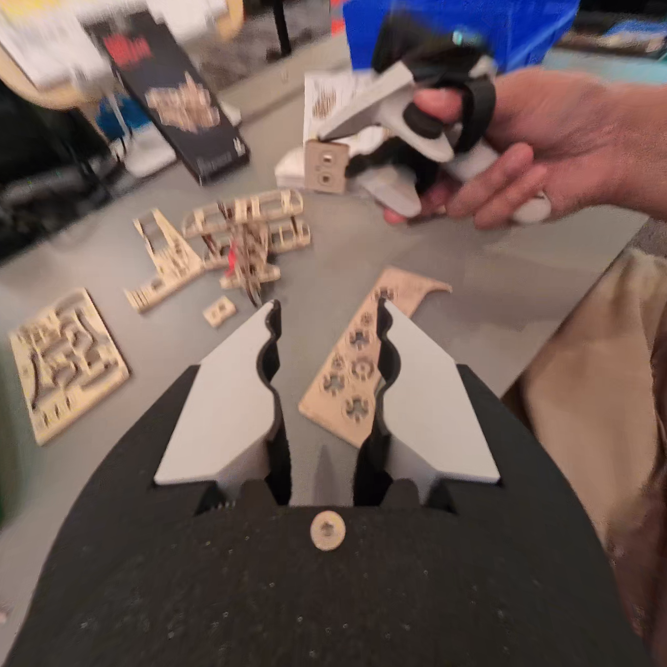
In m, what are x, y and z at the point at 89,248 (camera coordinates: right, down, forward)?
(-0.339, -0.118, 0.395)

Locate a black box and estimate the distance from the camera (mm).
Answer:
(177, 103), 383 mm

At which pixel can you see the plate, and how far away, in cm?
[325,170], 16.8 cm

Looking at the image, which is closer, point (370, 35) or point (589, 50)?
point (370, 35)

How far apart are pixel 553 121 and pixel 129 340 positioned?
0.393m

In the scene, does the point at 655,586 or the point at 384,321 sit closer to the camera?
the point at 384,321

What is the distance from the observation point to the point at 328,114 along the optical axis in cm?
40.6

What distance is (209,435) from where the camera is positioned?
70 mm

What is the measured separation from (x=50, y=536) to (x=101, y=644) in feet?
0.898

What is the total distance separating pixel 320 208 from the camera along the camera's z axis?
1.189 ft

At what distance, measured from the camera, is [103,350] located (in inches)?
11.48

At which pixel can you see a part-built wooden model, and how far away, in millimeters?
[246, 243], 285 millimeters

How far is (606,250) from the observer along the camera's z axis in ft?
0.871

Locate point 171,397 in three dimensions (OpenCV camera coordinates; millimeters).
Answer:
(-46, 18, 81)

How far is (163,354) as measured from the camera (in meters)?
0.283

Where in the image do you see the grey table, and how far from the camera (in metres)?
[471,287], 0.268 metres

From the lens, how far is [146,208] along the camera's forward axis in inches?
16.75

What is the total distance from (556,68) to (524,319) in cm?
49.4

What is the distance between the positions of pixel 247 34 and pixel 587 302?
4445 mm

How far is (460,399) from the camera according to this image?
8.1cm

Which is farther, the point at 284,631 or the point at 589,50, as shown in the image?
the point at 589,50
